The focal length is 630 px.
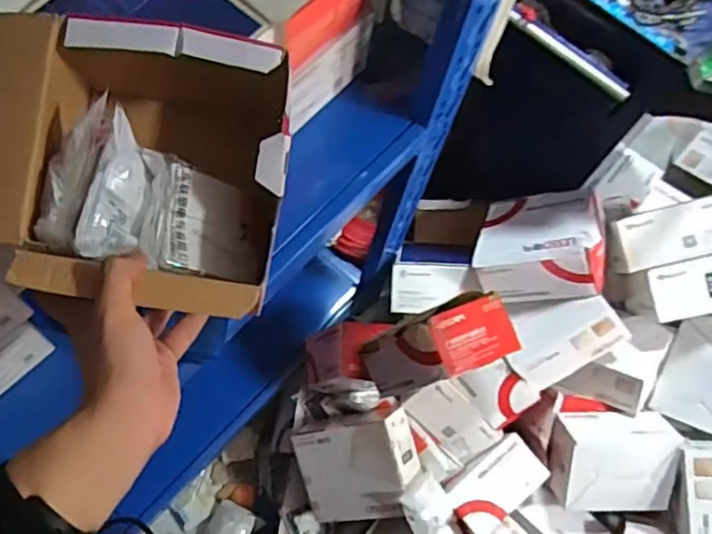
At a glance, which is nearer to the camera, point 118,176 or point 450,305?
point 118,176

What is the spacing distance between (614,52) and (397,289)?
53.9 centimetres

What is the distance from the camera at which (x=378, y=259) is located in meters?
1.212

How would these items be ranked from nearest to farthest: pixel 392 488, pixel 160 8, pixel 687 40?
pixel 160 8 → pixel 687 40 → pixel 392 488

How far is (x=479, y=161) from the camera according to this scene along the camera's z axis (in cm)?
137.1

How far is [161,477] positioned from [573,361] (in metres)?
0.819

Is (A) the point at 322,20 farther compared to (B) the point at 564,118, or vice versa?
(B) the point at 564,118

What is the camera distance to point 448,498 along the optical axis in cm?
118.8

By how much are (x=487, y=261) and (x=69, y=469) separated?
954 millimetres

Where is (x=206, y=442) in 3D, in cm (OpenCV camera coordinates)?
(-31.2, 36.7, 126.3)

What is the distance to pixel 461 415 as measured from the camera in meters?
1.250

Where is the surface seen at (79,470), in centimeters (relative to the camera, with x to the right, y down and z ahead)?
(-16.7, 12.3, 35.6)

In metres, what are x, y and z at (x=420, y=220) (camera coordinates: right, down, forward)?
(0.138, -0.100, 1.477)

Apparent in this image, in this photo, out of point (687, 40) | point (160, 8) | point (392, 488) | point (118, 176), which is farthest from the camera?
point (392, 488)

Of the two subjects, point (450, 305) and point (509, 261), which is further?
point (509, 261)

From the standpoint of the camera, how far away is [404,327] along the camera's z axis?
1035 mm

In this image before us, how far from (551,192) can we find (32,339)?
0.958 meters

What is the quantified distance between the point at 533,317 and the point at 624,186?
2.058ft

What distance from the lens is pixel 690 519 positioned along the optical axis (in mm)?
1207

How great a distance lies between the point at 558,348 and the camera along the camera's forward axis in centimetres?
117.7

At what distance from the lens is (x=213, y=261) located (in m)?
0.487

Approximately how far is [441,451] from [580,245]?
1.525 ft

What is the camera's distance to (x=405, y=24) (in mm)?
858
